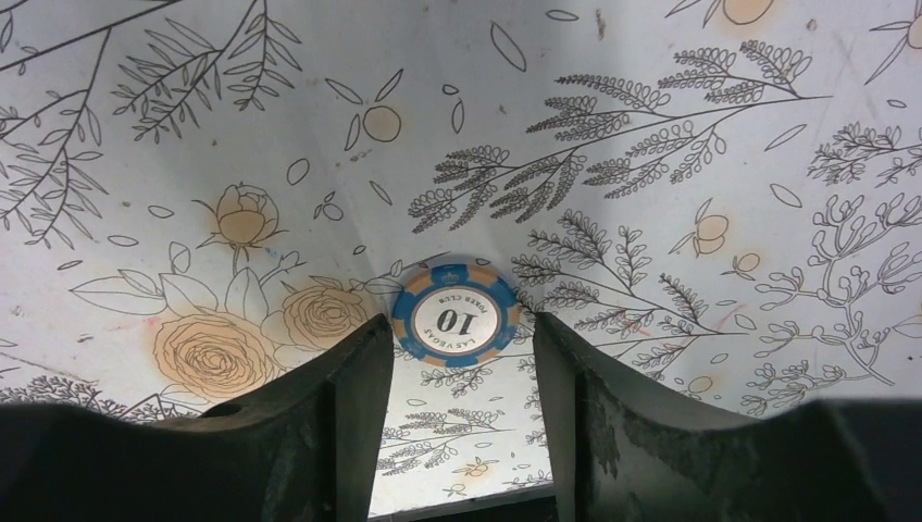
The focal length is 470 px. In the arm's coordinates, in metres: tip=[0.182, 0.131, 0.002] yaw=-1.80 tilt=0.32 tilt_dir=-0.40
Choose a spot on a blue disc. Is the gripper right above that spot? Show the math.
Blue disc: at (456, 307)
Spot straight below the gripper: (462, 324)
Error right in the picture ≈ -0.002 m
Error up in the picture ≈ 0.008 m
Picture right, in the arm's axes = (cos(yaw), sin(yaw)) = (cos(-1.80), sin(-1.80)) = (-0.227, -0.974)
Picture up, in the arm's axes = (-sin(yaw), cos(yaw)) = (0.974, -0.227)
Move = error right · picture right + error up · picture up = -0.002 · (-0.227, -0.974) + 0.008 · (0.974, -0.227) = (0.008, 0.000) m
Target = tip + move = (0.182, 0.131) + (0.008, 0.000) = (0.190, 0.131) m
Distance to move = √(0.008² + 0.000²) = 0.008 m
Lined up (within 0.02 m)? 0.008 < 0.02, so yes
